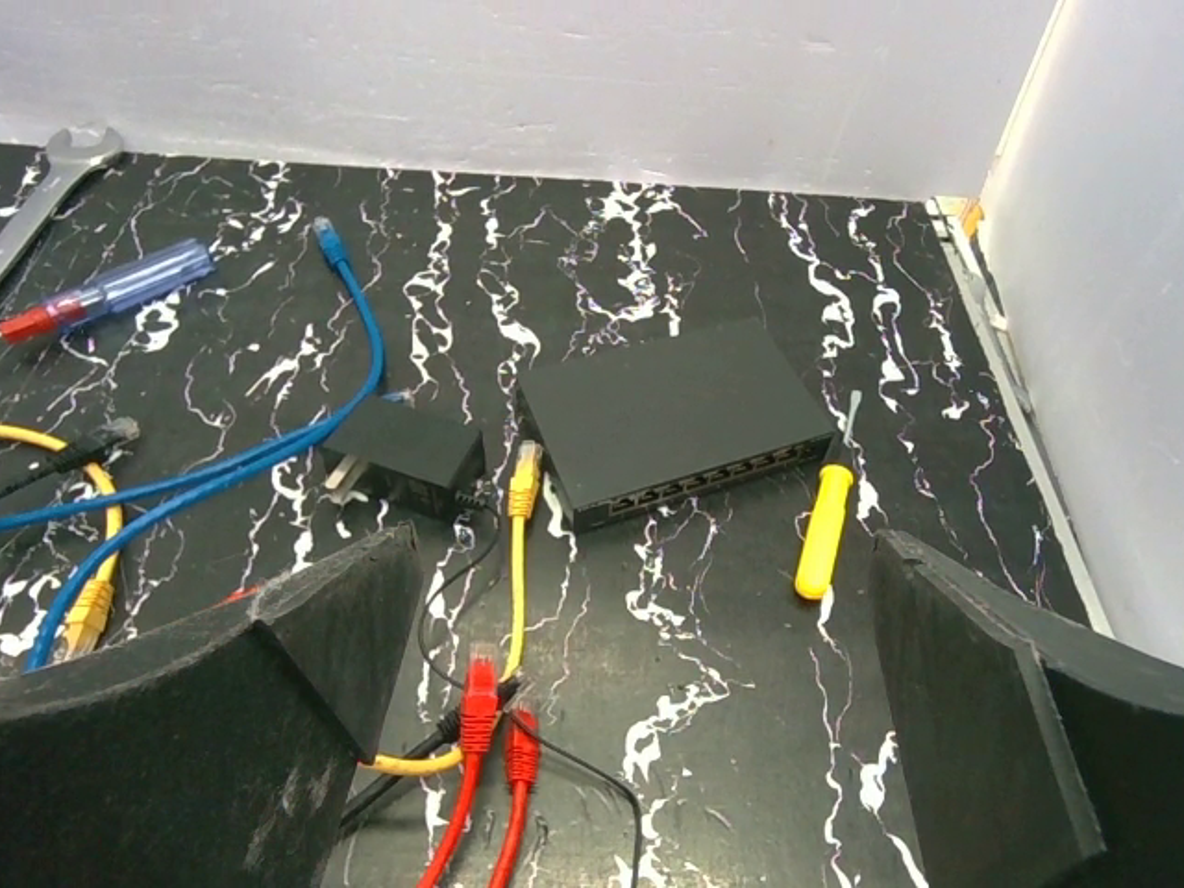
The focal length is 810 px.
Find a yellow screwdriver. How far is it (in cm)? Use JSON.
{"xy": [824, 537], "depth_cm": 42.6}
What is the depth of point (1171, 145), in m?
0.439
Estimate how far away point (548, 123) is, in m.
0.601
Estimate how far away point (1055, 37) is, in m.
0.561
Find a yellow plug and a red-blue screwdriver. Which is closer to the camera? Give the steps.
Yellow plug: at (530, 457), depth ≈ 43.4 cm
Red-blue screwdriver: at (174, 267), depth ≈ 49.9 cm
Depths: 43.4 < 49.9
Closer to the camera: yellow plug
